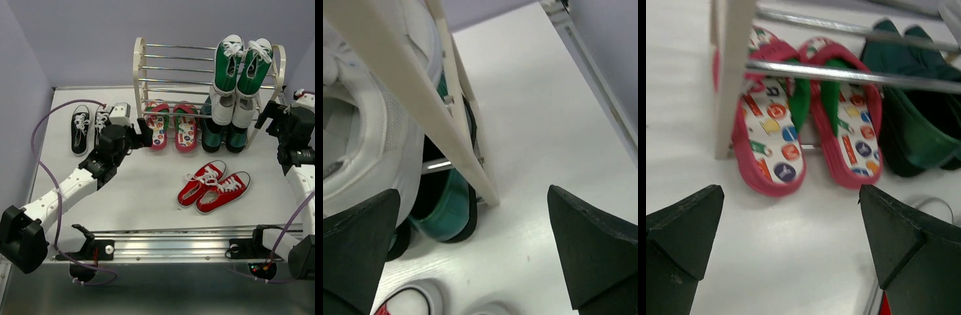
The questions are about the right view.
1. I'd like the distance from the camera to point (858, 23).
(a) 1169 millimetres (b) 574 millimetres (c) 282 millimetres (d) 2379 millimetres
(b) 574 millimetres
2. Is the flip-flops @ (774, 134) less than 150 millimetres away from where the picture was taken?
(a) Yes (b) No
(b) No
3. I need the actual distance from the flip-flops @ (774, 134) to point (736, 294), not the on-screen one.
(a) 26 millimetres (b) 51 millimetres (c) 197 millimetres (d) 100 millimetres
(c) 197 millimetres
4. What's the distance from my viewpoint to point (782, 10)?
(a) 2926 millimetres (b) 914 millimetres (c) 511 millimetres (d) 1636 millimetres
(c) 511 millimetres
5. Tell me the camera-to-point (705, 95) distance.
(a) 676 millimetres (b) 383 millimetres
(b) 383 millimetres
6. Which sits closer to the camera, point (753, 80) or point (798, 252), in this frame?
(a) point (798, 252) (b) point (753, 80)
(b) point (753, 80)
